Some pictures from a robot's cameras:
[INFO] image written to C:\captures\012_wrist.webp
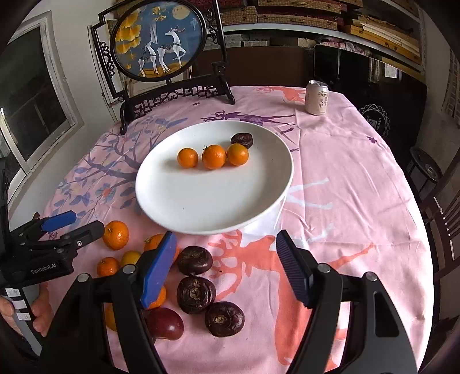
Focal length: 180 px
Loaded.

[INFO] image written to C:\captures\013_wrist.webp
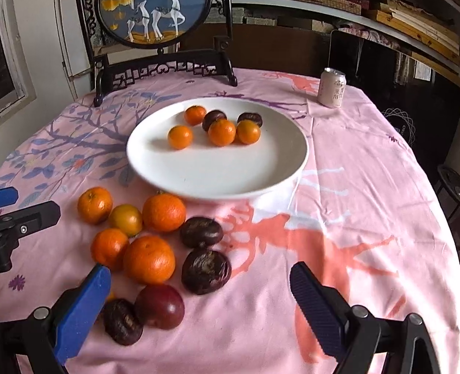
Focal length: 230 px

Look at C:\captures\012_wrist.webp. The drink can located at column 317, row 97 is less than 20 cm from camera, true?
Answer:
No
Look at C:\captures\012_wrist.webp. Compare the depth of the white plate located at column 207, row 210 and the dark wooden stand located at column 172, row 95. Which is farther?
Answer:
The dark wooden stand.
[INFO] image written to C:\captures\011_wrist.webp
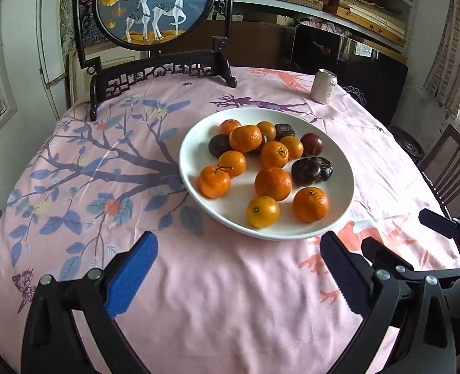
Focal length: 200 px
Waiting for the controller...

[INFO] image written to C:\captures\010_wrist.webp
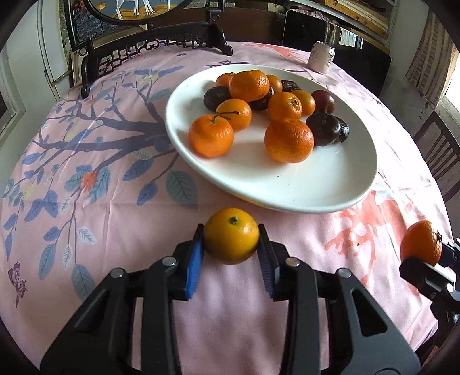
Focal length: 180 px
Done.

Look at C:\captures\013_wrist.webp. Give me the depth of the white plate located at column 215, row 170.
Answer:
Somewhere near 29.5 cm.
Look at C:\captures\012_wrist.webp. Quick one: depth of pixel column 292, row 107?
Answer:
I'd say 44.5 cm.
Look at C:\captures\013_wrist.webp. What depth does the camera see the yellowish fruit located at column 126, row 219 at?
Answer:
About 20.5 cm.
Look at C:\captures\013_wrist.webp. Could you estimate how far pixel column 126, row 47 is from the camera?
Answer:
115.3 cm, roughly.
